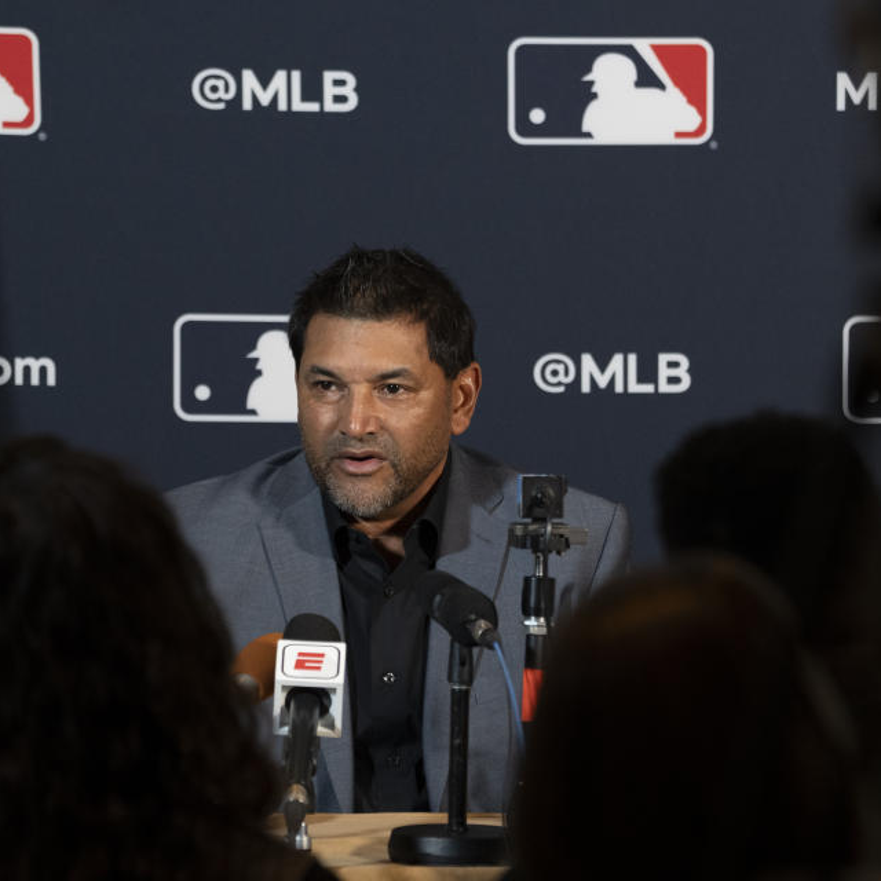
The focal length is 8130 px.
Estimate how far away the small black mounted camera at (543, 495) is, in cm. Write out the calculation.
Edges: (518, 490), (567, 490)
Real size parallel to the image plane ≈ 4.2 cm
Apparent size = 567 − 518 = 49 px
Depth = focal length × real size / apparent size = 8130 × 4.2 / 49 = 696.9 cm
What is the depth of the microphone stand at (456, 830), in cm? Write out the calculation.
Edges: (453, 641), (452, 866)
Real size parallel to the image plane ≈ 19.4 cm
Apparent size = √((453 − 452)² + (866 − 641)²) = 225 px
Depth = focal length × real size / apparent size = 8130 × 19.4 / 225 = 701.0 cm
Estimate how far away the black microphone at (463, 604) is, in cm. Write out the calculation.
Edges: (419, 588), (498, 634)
Real size parallel to the image plane ≈ 7.8 cm
Apparent size = √((498 − 419)² + (634 − 588)²) = 91 px
Depth = focal length × real size / apparent size = 8130 × 7.8 / 91 = 696.9 cm
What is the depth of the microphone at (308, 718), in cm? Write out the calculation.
Edges: (308, 613), (308, 850)
Real size parallel to the image plane ≈ 20.4 cm
Apparent size = 850 − 613 = 237 px
Depth = focal length × real size / apparent size = 8130 × 20.4 / 237 = 699.8 cm
